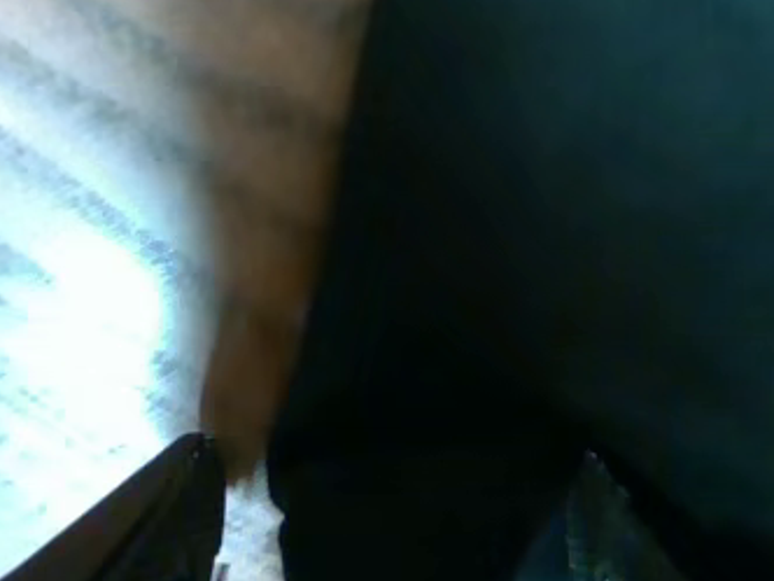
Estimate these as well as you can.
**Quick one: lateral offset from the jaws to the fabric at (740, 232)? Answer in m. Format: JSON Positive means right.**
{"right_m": 0.040}

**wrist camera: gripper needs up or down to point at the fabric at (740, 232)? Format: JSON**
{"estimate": "up"}

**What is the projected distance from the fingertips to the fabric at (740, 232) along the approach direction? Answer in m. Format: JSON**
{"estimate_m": 0.006}

